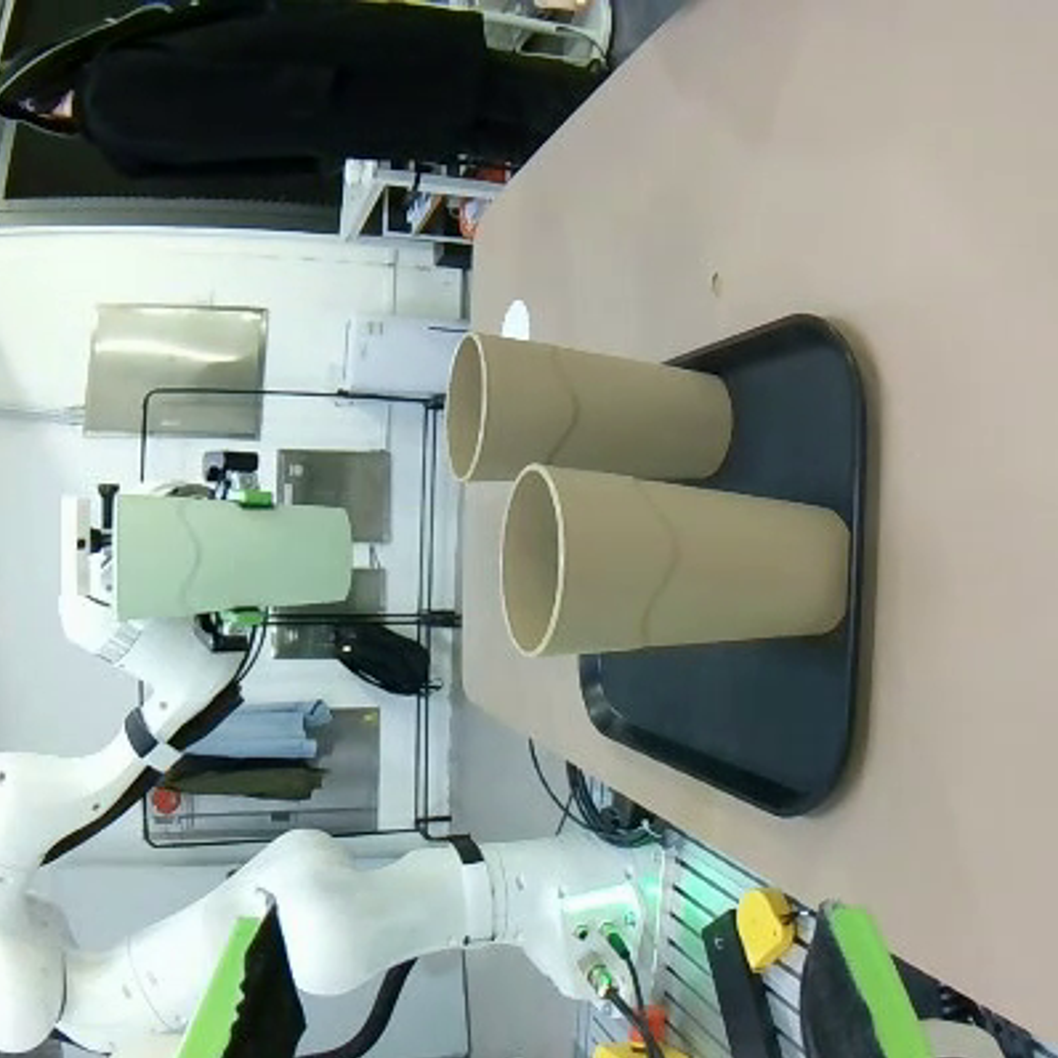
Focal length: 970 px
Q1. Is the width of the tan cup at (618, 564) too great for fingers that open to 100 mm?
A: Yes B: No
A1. B

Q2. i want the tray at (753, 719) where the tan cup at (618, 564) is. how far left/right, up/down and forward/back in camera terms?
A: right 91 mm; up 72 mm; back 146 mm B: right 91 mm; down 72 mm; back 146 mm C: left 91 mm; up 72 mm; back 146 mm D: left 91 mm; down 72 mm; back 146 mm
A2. C

